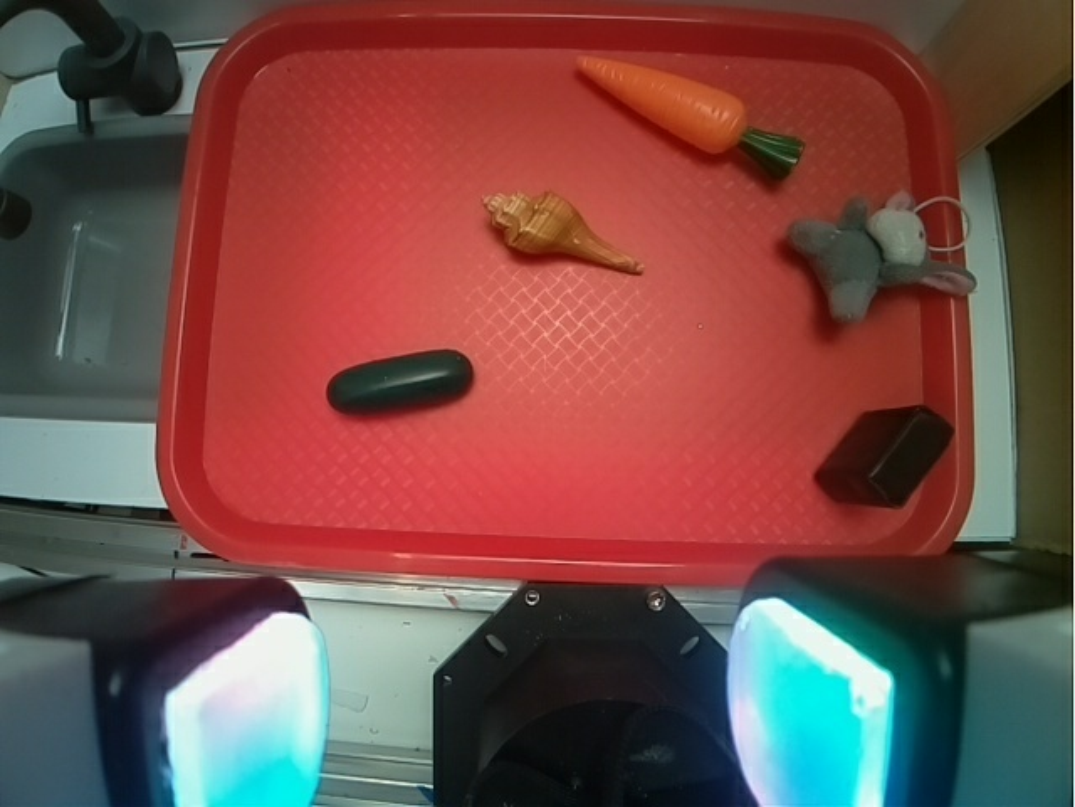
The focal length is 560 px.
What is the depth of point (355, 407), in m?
0.272
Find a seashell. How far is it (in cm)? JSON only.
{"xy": [555, 229], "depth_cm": 26.9}
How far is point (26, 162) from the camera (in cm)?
32.1
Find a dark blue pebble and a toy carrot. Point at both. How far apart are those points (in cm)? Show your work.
Dark blue pebble: pixel (402, 384), depth: about 26.9 cm
Toy carrot: pixel (672, 101), depth: about 27.9 cm
Gap in the image plane: about 20.1 cm
Depth gap = 27.9 - 26.9 = 1.0 cm
Total distance = sqrt(gap in the image plane^2 + depth gap^2) = sqrt(20.1^2 + 1.0^2) = 20.1 cm
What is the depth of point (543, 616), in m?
0.260
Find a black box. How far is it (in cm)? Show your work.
Position in the image: (887, 454)
Edge pixels: (849, 503), (923, 405)
Span in pixels = sqrt((923 - 849)^2 + (503 - 405)^2) = 123 px
Real span: about 5.6 cm
Distance from the camera = focal length * real span / span in pixels = 560 * 5.6 / 123 = 25.5 cm
